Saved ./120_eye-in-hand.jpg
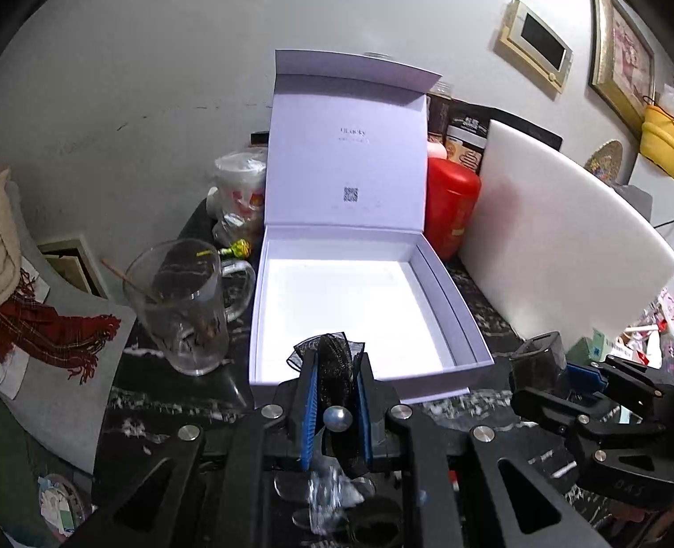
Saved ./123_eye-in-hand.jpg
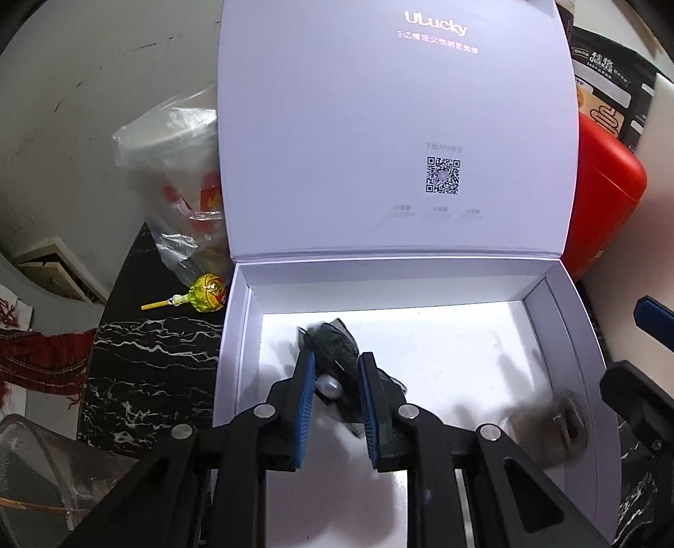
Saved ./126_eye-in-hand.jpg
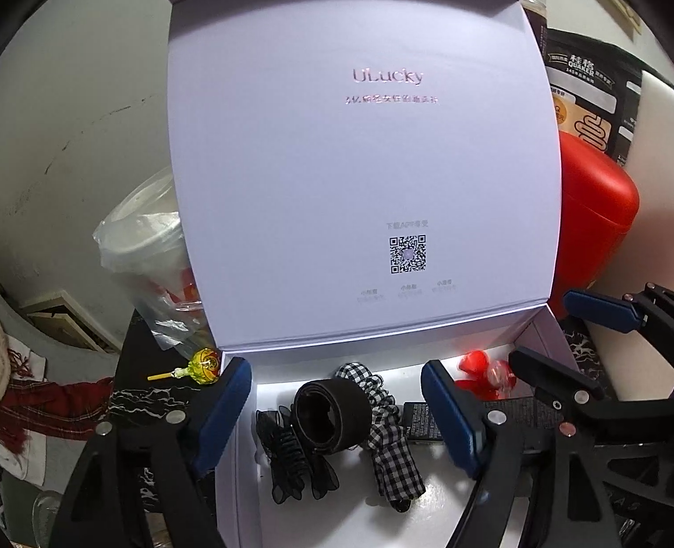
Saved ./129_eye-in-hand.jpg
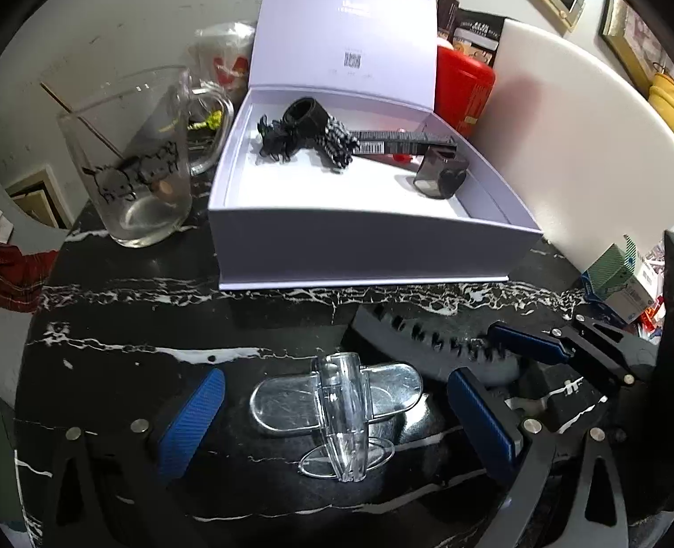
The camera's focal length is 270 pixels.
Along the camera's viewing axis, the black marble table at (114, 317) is 12.3 cm out.
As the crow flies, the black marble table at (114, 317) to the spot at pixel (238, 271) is 8.8 cm.
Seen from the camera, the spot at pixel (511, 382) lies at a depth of 14.3 cm.
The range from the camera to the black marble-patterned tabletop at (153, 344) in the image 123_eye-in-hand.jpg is 17.1 cm.
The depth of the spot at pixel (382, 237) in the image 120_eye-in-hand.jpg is 38.2 cm.
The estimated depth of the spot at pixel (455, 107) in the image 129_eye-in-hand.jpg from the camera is 28.9 cm.
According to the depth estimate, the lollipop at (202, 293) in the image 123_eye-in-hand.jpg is 17.3 cm from the camera.
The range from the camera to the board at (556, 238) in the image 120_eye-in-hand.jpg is 25.6 cm.
